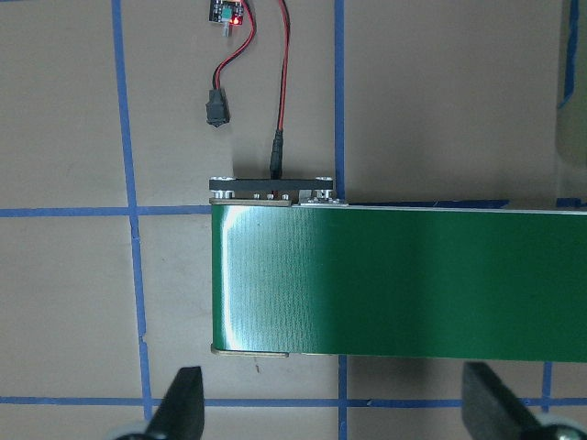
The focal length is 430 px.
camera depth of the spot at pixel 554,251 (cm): 40.6
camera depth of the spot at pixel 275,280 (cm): 42.2
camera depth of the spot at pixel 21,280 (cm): 51.2
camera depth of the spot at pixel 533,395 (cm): 50.3
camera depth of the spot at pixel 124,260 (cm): 50.3
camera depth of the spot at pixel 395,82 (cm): 46.1
